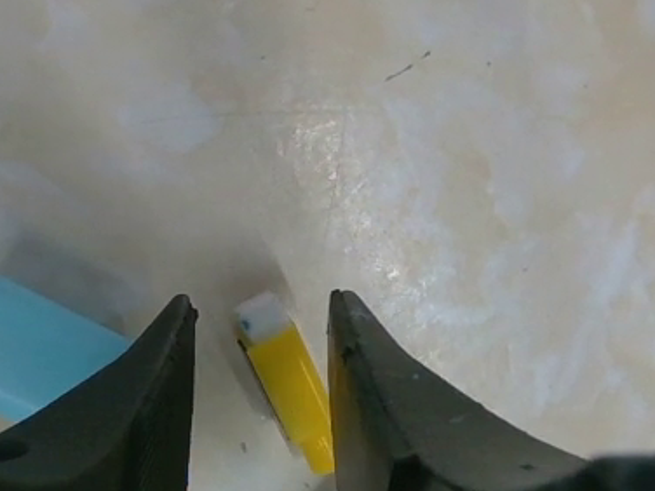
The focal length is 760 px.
The camera depth at the surface at column 485, row 4 is 17.4 cm.
Of the surface at column 650, row 60 and the surface at column 164, row 11, the camera is closer to the surface at column 164, row 11.
The surface at column 293, row 457 appears at a camera distance of 17.5 cm.
The z-distance from the camera to the surface at column 389, row 234 is 17.5 cm.
In this image, the depth of the surface at column 141, row 11 is roughly 15.1 cm.
The distance between the camera and the surface at column 333, row 253 comes out to 17.1 cm.
The surface at column 389, row 234 and the surface at column 293, row 457 sit about 5.6 cm from each other.
